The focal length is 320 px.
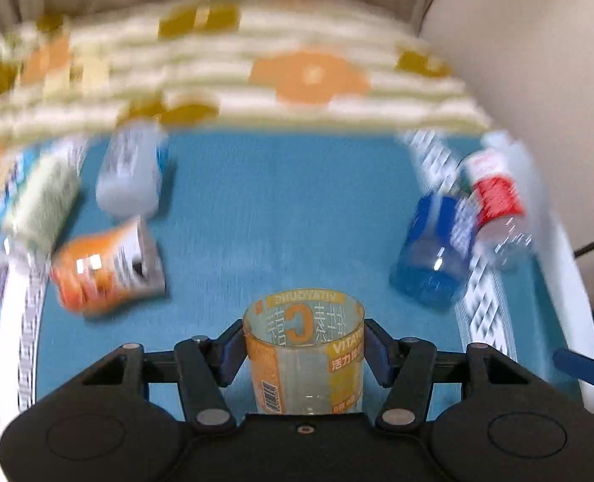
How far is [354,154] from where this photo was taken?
0.340 meters

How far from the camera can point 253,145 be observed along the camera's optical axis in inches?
12.92

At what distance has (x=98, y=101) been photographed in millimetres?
617

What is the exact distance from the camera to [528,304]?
278 mm

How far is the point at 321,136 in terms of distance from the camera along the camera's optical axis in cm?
34.8

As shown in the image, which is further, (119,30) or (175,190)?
(119,30)

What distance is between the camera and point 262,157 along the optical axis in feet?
1.055

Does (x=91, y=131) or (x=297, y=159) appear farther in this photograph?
(x=91, y=131)

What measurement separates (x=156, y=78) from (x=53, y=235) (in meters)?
0.607

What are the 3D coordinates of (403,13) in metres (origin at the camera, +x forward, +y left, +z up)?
(1.072, -0.461, 1.028)

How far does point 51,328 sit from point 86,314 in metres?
0.043

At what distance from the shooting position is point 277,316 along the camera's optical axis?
5.84 inches

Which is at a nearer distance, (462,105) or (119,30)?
(462,105)

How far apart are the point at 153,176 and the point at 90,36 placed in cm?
99.3

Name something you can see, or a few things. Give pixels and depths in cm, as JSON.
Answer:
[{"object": "orange cup", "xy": [106, 266], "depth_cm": 19.3}, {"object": "pale green bottle", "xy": [38, 202], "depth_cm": 20.9}]

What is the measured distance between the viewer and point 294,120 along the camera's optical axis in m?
0.618

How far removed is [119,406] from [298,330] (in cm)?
10.1

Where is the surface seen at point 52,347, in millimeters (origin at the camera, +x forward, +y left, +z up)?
(204, 219, -91)
